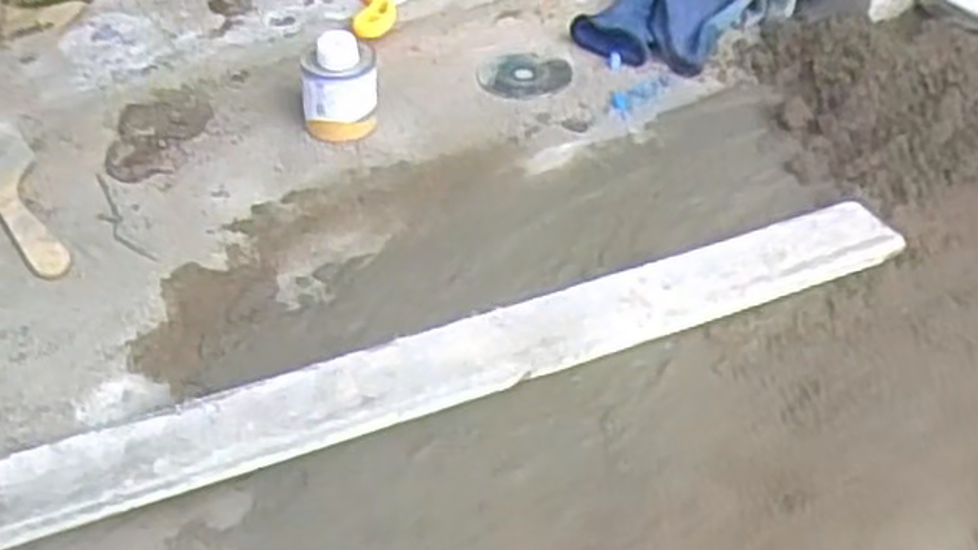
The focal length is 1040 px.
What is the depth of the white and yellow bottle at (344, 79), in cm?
90.0
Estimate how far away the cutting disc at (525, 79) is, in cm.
98.7
